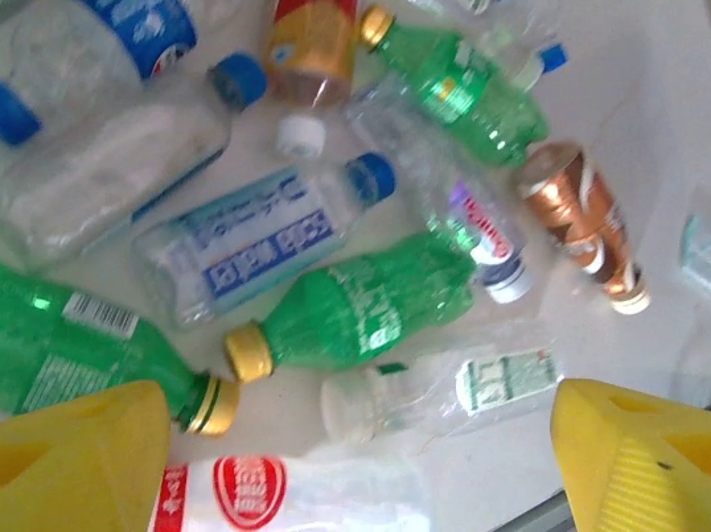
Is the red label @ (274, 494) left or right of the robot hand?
Left.
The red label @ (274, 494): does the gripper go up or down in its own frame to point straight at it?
Down.
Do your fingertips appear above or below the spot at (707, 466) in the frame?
Above.
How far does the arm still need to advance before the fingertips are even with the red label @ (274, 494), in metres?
0.101 metres.
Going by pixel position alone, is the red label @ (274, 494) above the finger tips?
No.
